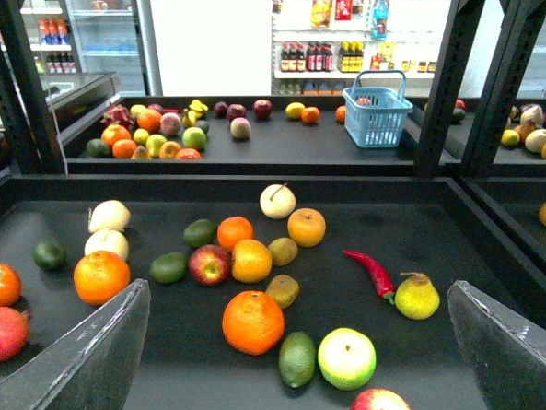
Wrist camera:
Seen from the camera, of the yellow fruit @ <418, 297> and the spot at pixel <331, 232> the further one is the spot at pixel <331, 232>.
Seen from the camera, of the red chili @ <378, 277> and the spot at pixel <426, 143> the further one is the spot at pixel <426, 143>.
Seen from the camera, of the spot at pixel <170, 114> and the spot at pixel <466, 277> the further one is the spot at pixel <170, 114>.
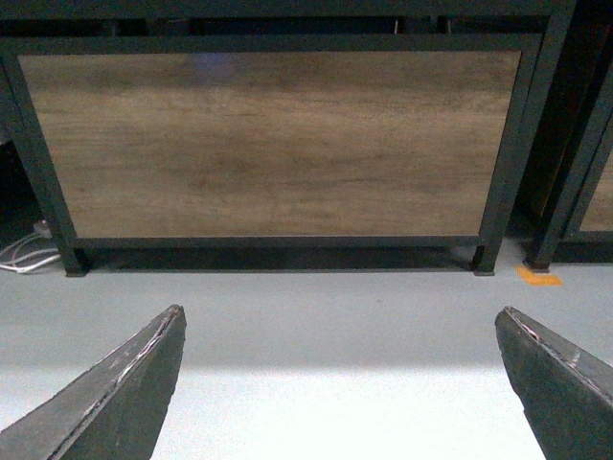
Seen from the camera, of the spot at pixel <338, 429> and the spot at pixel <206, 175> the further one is the spot at pixel <206, 175>.
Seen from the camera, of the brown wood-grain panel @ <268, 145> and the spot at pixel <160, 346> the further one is the brown wood-grain panel @ <268, 145>.
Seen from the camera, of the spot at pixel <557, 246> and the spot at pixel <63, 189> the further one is the spot at pixel <557, 246>.
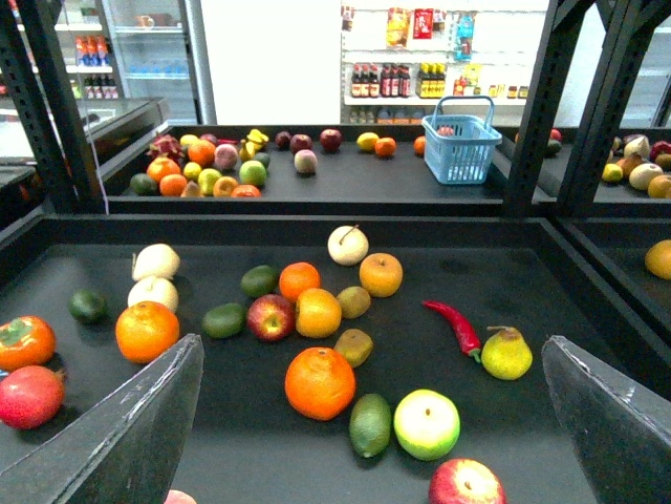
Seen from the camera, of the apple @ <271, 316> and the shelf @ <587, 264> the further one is the shelf.
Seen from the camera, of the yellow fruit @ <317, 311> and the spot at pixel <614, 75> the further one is the spot at pixel <614, 75>.
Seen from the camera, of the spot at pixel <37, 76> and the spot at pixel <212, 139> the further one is the spot at pixel <212, 139>.
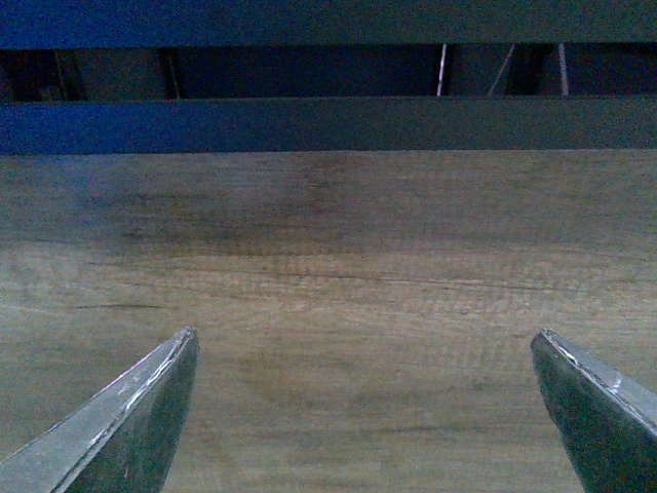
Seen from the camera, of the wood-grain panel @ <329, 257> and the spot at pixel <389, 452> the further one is the spot at pixel <389, 452>.
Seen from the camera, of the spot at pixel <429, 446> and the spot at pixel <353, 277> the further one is the spot at pixel <429, 446>.
